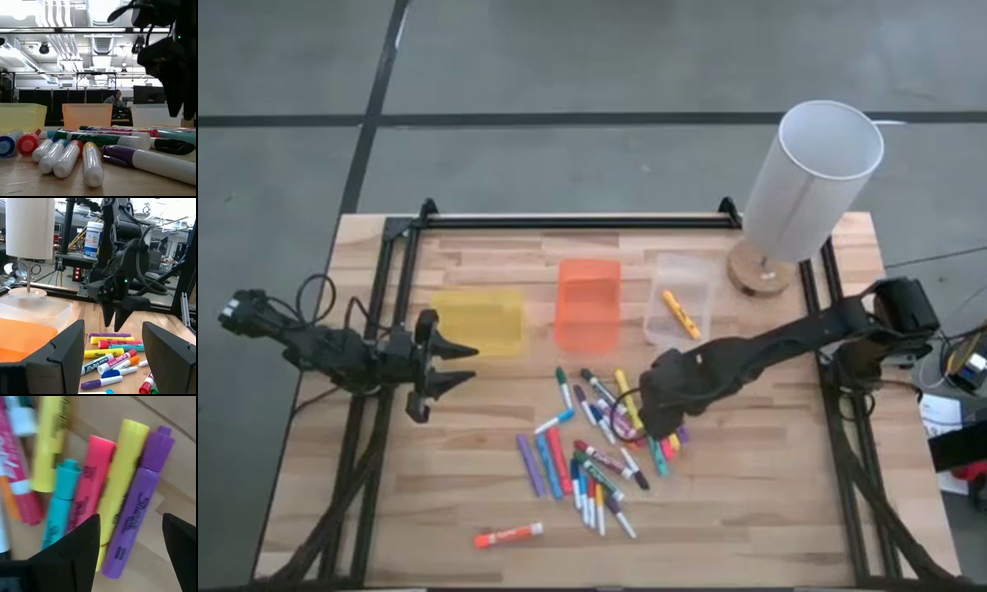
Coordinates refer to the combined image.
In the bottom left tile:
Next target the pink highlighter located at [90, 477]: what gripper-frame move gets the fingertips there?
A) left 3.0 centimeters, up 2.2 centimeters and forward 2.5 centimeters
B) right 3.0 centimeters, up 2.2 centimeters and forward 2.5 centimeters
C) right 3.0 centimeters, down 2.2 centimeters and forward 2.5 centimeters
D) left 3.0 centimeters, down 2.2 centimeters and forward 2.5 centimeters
A
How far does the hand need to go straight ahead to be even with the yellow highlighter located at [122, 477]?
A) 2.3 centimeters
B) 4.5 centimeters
A
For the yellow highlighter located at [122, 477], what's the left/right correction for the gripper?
Left 0.8 centimeters
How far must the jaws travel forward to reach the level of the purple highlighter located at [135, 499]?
1.9 centimeters
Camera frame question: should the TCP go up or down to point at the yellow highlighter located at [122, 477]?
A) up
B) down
A
